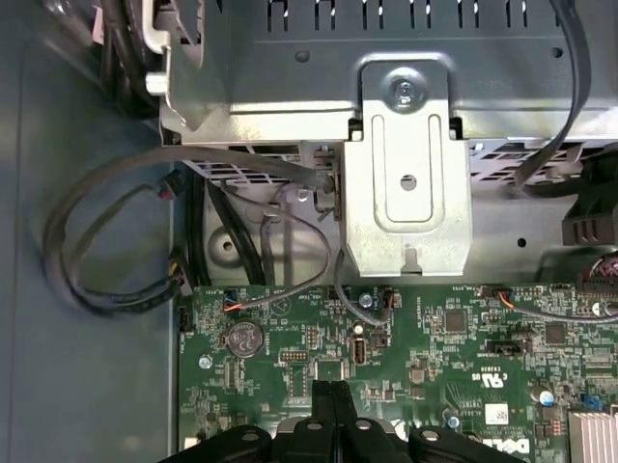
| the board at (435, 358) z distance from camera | 222mm |
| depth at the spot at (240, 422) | 221mm |
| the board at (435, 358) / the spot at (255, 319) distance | 107mm |
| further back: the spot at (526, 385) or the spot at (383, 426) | the spot at (526, 385) |
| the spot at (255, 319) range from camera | 225mm |
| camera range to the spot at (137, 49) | 132mm |
